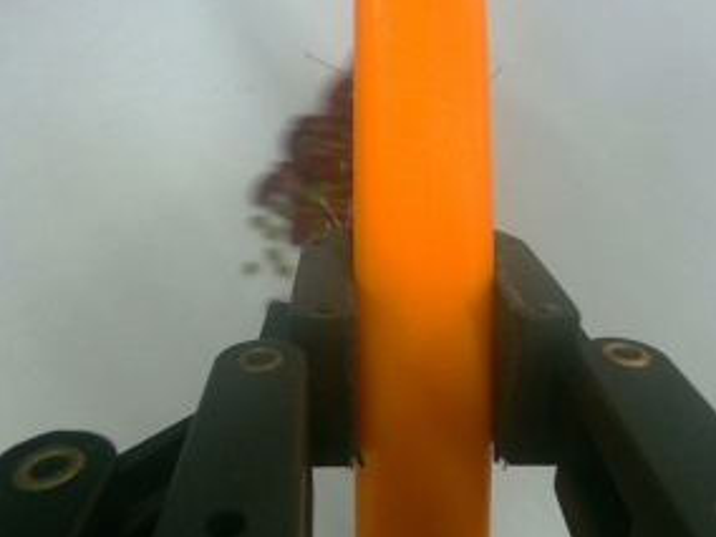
Work out how far the point at (132, 8) is from the orange-backed brush seen at (422, 167). I need it in inches. Round it. Digits only. 8
From where the camera stands, is the point at (384, 361) or the point at (36, 273) closer? point at (384, 361)
Estimate how far from the lens the orange-backed brush seen at (422, 167) is. I need it in inches. Round it. Digits only. 3
From the camera, how far is the point at (132, 8)? I need it in inches. Round it. Digits only. 8
Give me the depth of the point at (119, 94). I need it in inches. Round it. Digits only. 8
